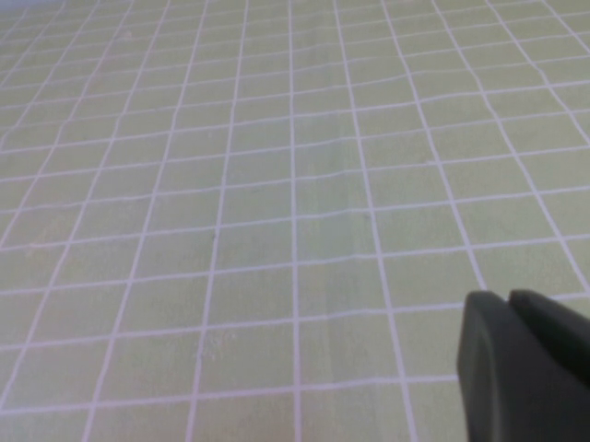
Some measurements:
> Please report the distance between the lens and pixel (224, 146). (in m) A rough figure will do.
Estimated at 0.47 m.
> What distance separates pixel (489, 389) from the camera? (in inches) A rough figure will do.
It's 3 in away.
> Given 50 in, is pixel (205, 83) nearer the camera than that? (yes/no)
Yes
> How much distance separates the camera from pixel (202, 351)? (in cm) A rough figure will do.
I'd estimate 31 cm.
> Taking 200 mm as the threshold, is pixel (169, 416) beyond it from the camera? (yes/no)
Yes
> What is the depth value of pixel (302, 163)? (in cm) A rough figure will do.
Estimated at 44 cm.
